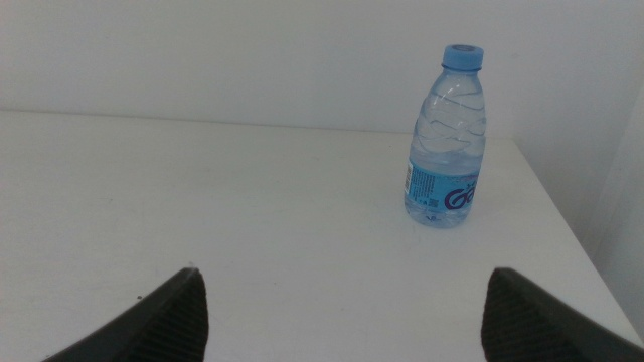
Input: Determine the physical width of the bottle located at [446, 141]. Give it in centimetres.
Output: 6.3
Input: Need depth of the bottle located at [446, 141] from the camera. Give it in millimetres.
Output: 388
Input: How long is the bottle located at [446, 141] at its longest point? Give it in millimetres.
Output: 164
